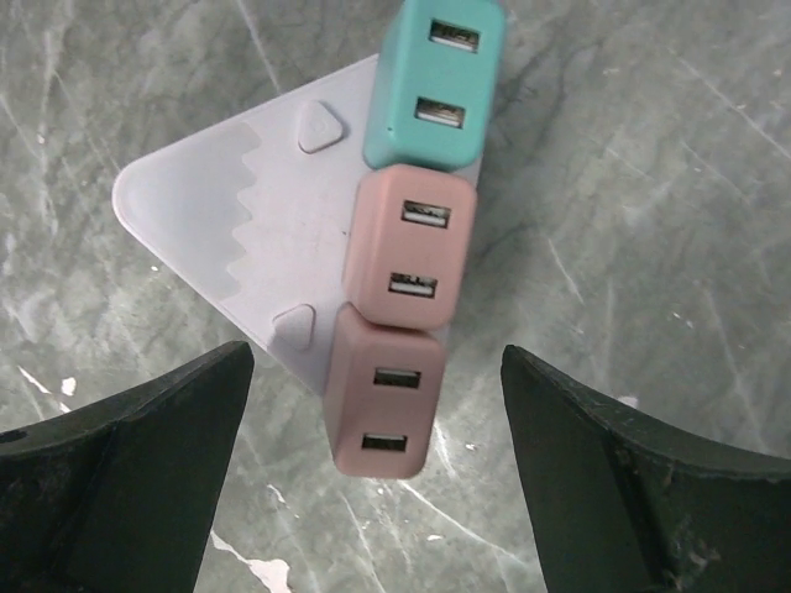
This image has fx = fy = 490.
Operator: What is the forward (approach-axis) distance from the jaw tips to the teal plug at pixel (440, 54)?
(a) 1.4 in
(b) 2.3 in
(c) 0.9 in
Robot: a
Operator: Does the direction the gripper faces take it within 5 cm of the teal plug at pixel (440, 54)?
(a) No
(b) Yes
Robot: a
